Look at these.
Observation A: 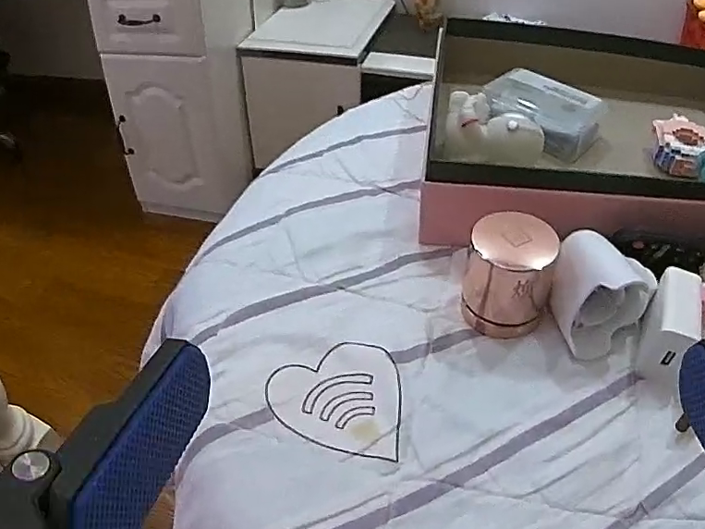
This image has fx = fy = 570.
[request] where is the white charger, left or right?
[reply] Right
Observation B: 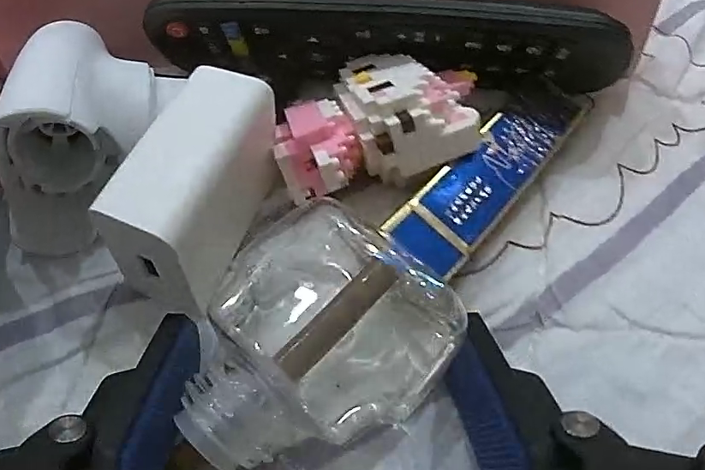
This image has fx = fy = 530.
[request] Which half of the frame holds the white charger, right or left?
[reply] Left
